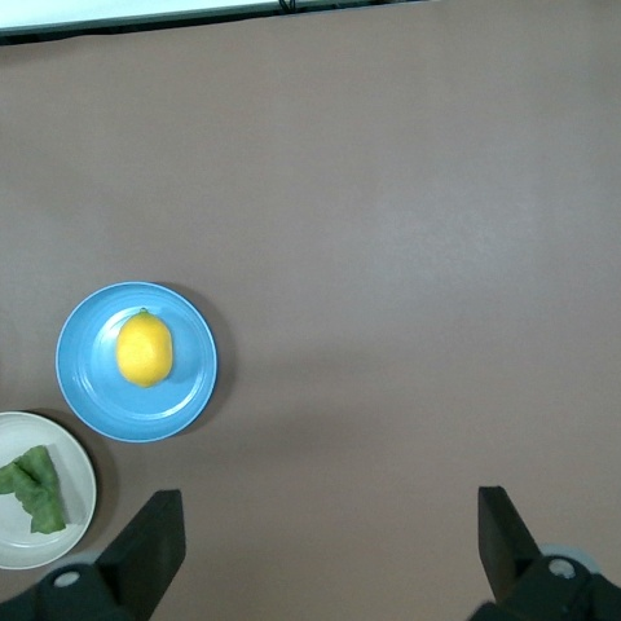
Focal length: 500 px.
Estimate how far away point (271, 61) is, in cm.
61.7
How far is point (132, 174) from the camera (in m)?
0.625
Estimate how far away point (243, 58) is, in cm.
61.7
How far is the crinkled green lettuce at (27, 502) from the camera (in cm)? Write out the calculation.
Physical size: about 9.6 cm
Edge pixels: (10, 462), (40, 532)
Size in the image = sqrt((40 - 10)^2 + (532 - 462)^2) = 76 px
Distance = focal length * physical size / size in the image = 500 * 9.6 / 76 = 63.2 cm
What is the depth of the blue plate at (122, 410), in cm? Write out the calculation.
Physical size: about 19.6 cm
Edge pixels: (56, 362), (216, 362)
Size in the image = 216 - 56 = 160 px
Distance = focal length * physical size / size in the image = 500 * 19.6 / 160 = 61.2 cm
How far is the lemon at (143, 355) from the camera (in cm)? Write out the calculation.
Physical size: about 9.0 cm
Edge pixels: (143, 309), (143, 386)
Size in the image = 386 - 309 = 77 px
Distance = focal length * physical size / size in the image = 500 * 9.0 / 77 = 58.4 cm
